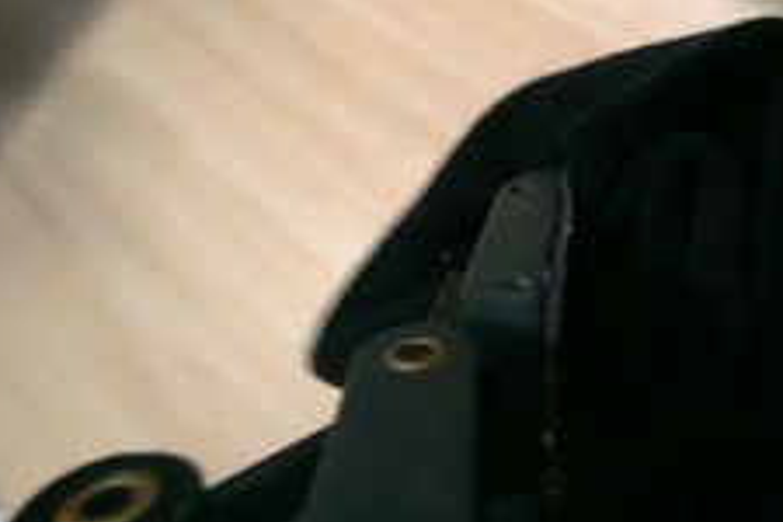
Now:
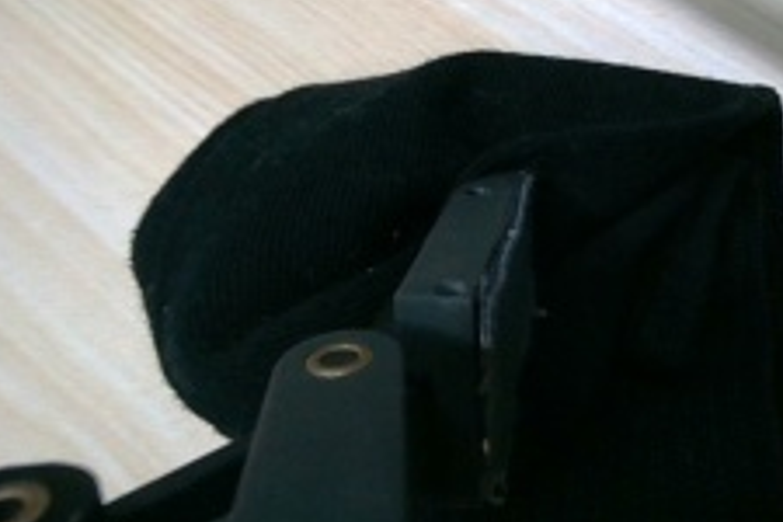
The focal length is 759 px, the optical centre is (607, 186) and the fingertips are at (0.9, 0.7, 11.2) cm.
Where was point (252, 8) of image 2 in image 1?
[454, 63]
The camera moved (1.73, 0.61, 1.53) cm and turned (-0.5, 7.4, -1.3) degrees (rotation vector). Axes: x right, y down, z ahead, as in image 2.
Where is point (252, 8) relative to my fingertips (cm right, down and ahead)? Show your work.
Match in image 1: (454, 63)
Lens distortion: small
Corrected for the turn = (454, 63) rotated by (0.5, -7.4, 1.3) degrees = (351, 47)
Disparity in x = 351 - 252 = 99 px
Pixels from centre = 351 - 607 = -256 px
Depth = (focal length × move right - pixels from centre × move ahead) / disparity = (759 × 1.73 - (-256) × 1.53) / 99 = (1313.07 - (-391.68)) / 99 = 1704.75 / 99 = 17.2 cm
Right of the camera = (x - centre x) × depth / focal length = (252 - 607) × 17.2 / 759 = -8.0 cm
Down from the camera = (y - centre y) × depth / focal length = (8 - 186) × 17.2 / 759 = -4.0 cm
From the fingertips = (right, down, depth) - fingertips = (-8.0, -4.0, 17.2) - (0.9, 0.7, 11.2) = (-8.9, -4.7, 6.0) cm
Between the fingers? no
